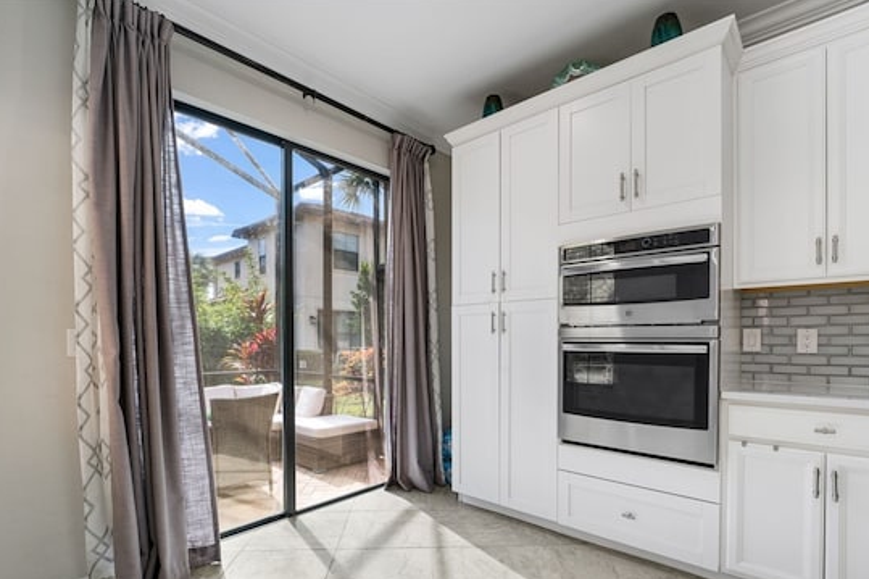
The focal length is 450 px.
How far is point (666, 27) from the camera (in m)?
2.078
